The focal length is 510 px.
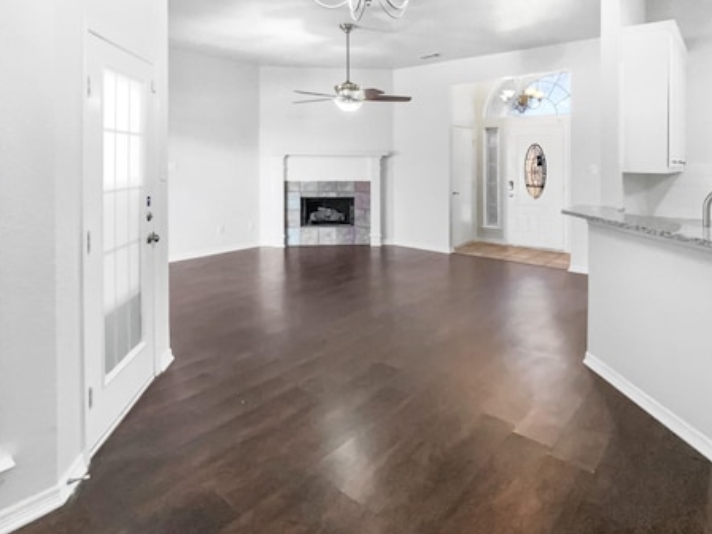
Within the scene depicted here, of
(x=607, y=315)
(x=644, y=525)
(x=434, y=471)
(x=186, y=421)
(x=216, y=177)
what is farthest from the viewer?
(x=216, y=177)

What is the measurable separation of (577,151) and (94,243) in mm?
6090

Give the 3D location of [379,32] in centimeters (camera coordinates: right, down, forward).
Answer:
(28, -288, 610)

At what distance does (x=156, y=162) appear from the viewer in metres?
3.10

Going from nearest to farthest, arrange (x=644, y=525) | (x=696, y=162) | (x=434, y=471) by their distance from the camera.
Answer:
(x=644, y=525) → (x=434, y=471) → (x=696, y=162)

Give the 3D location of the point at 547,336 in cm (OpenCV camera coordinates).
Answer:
(155, 55, 409)

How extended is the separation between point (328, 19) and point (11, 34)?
14.3ft

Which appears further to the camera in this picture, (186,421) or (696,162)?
(696,162)

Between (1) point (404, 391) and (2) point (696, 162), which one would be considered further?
(2) point (696, 162)

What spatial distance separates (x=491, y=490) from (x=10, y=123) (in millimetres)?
2310

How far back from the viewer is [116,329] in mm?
2694

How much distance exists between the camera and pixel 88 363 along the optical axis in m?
2.28

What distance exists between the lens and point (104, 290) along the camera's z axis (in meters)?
2.51

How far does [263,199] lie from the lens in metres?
8.64

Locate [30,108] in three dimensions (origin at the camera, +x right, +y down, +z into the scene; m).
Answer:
(-1.20, -0.59, 1.86)

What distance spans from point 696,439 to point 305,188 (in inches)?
278

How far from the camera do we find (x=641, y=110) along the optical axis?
362 centimetres

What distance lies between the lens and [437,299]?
522 cm

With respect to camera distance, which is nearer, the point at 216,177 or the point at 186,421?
the point at 186,421

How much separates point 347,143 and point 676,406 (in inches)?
272

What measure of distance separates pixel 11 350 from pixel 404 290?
4.16 meters

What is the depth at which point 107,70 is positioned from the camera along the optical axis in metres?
2.42

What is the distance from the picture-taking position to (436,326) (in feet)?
14.2
